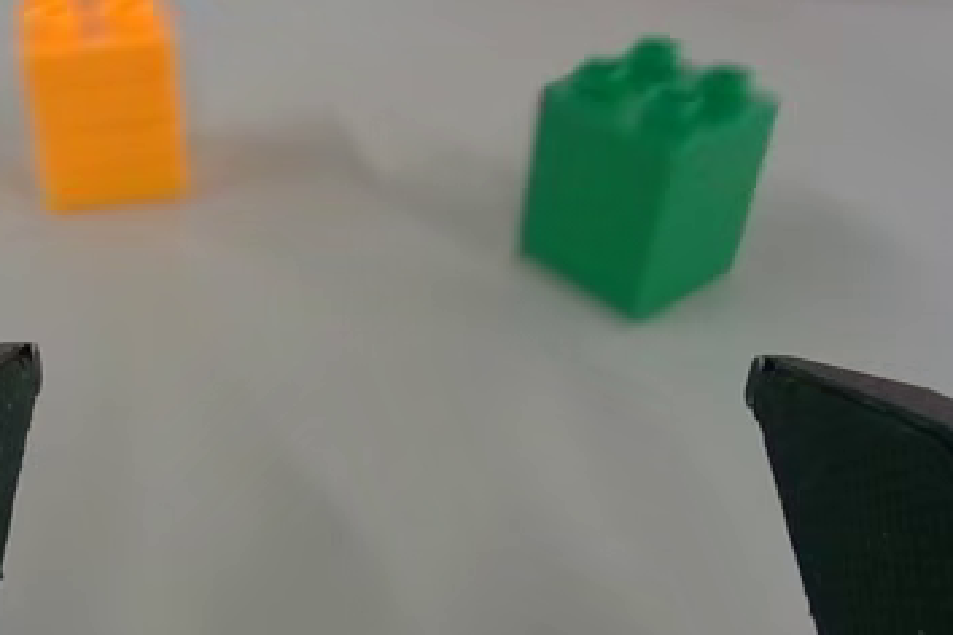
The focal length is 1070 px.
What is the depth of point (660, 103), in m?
0.19
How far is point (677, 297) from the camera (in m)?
0.20
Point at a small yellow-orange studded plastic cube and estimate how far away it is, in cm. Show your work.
Location: (100, 73)
Opposite edges: (28, 98), (177, 78)
Span in the image = √((177 - 28)² + (98 - 78)²) = 150 px
True span ≈ 3.0 cm
Depth = focal length · true span / span in the image = 1070 · 3.0 / 150 = 21.4 cm
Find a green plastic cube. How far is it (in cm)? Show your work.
Location: (652, 143)
Opposite edges: (604, 300), (676, 46)
Span in the image = √((676 - 604)² + (300 - 46)²) = 264 px
True span ≈ 5.0 cm
Depth = focal length · true span / span in the image = 1070 · 5.0 / 264 = 20.3 cm
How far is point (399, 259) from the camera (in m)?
0.21
